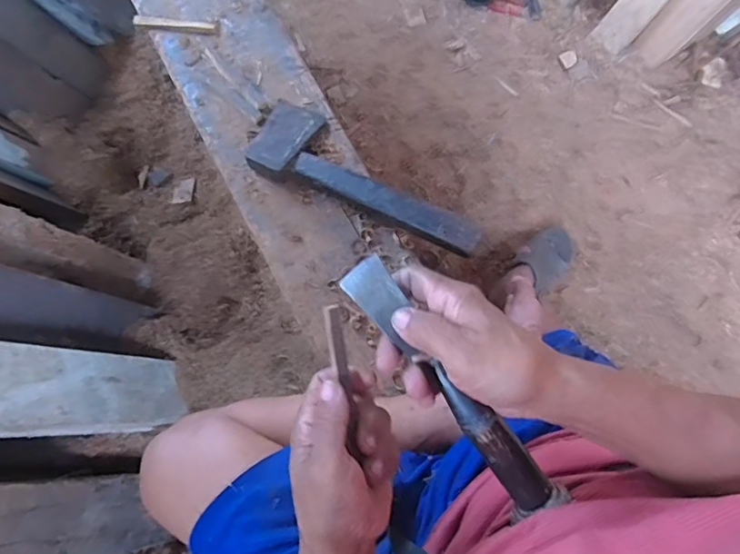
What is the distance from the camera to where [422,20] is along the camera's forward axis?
4.675ft

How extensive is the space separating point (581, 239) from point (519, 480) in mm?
1023

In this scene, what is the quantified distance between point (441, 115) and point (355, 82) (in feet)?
0.798

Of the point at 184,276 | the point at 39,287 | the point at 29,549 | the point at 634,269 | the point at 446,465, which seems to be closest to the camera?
the point at 446,465

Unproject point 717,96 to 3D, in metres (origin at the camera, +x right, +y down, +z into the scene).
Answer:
(0.896, -0.465, 1.373)

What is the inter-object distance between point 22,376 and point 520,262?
3.233 feet

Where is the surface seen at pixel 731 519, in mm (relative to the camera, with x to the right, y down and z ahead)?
(204, 137, 301)

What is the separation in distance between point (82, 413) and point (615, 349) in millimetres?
1114

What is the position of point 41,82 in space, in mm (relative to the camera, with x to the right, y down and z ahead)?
(-739, -438, 1198)

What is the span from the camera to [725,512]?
309 mm

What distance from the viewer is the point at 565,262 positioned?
1281 mm

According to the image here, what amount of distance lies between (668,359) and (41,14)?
165.1 centimetres

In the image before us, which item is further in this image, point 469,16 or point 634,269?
point 469,16

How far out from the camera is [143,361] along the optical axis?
966 millimetres

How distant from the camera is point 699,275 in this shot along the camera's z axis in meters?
1.263

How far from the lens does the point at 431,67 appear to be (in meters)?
1.415

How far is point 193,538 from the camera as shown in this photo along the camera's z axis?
52.6cm

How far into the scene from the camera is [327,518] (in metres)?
0.343

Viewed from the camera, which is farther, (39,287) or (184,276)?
(184,276)

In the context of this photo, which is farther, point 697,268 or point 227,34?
point 697,268

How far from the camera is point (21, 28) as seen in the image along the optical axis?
115.8 cm

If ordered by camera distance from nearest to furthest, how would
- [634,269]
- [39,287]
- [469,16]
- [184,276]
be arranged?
1. [39,287]
2. [184,276]
3. [634,269]
4. [469,16]

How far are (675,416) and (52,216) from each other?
1.167 m
